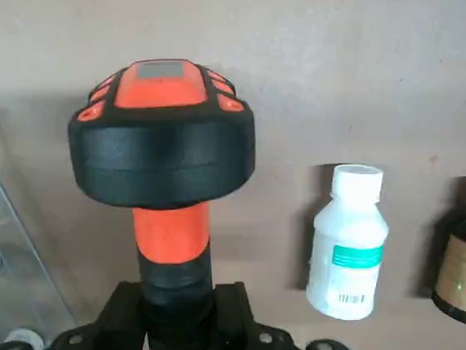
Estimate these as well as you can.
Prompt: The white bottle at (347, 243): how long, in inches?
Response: 4.1in

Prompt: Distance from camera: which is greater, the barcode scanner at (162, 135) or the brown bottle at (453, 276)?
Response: the brown bottle

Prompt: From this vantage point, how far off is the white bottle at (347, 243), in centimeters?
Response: 20.1cm

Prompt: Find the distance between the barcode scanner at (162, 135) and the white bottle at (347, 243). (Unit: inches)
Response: 6.5in

